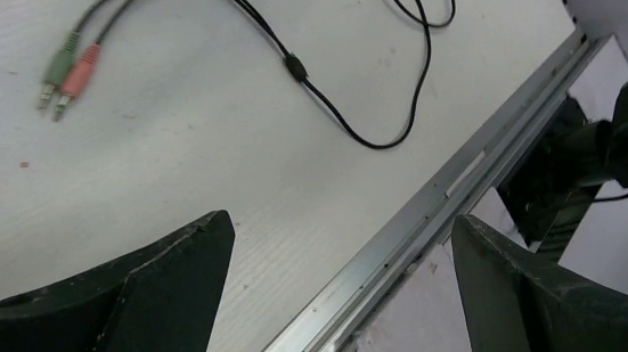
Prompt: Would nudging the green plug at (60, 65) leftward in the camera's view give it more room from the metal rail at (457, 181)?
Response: Yes

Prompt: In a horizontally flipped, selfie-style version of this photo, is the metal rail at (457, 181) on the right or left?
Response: Left

